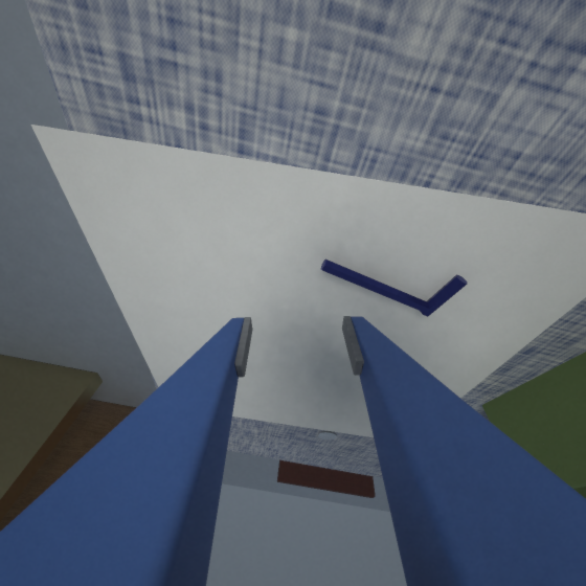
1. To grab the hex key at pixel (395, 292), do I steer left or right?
right
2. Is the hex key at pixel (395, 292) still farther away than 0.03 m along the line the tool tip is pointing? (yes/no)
yes
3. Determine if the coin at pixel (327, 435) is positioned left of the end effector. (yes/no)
no
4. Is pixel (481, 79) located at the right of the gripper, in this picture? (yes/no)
yes
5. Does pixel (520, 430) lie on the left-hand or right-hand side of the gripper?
right
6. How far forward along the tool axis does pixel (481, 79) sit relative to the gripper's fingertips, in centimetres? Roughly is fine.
5
